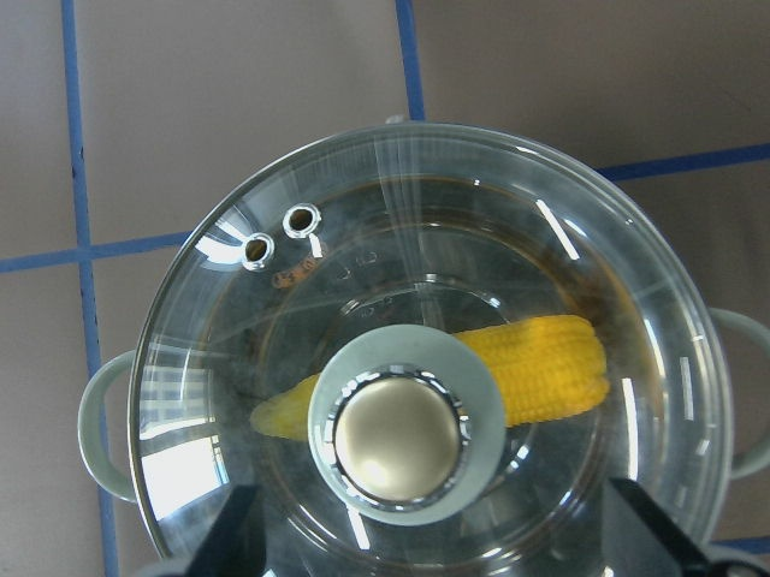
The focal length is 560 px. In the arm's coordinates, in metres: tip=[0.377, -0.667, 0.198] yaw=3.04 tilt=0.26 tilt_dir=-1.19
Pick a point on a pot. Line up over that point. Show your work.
Pot: pixel (407, 210)
Going straight down, the gripper lands at: (430, 490)
Gap right in the image ≈ -0.012 m
Gap up in the image ≈ 0.108 m
Image right, in the arm's axes = (cos(yaw), sin(yaw)) = (cos(3.04), sin(3.04)) = (-0.995, 0.101)
Image up, in the arm's axes = (-sin(yaw), cos(yaw)) = (-0.101, -0.995)
Move = gap right × image right + gap up × image up = -0.012 × (-0.995, 0.101) + 0.108 × (-0.101, -0.995) = (0.001, -0.109) m
New position = tip + move = (0.377, -0.667) + (0.001, -0.109) = (0.378, -0.776) m
Distance to move = √(0.001² + (-0.109)²) = 0.109 m
Lined up before the move (within 0.02 m)? 0.109 ≥ 0.02, so no
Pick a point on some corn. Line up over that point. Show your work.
Corn: pixel (546, 363)
Going straight down, the gripper lands at: (430, 490)
Gap right in the image ≈ 0.049 m
Gap up in the image ≈ 0.035 m
Image right, in the arm's axes = (cos(yaw), sin(yaw)) = (cos(3.04), sin(3.04)) = (-0.995, 0.101)
Image up, in the arm's axes = (-sin(yaw), cos(yaw)) = (-0.101, -0.995)
Move = gap right × image right + gap up × image up = 0.049 × (-0.995, 0.101) + 0.035 × (-0.101, -0.995) = (-0.052, -0.030) m
New position = tip + move = (0.377, -0.667) + (-0.052, -0.030) = (0.325, -0.697) m
Distance to move = √((-0.052)² + (-0.030)²) = 0.060 m
Lined up before the move (within 0.02 m)? 0.060 ≥ 0.02, so no
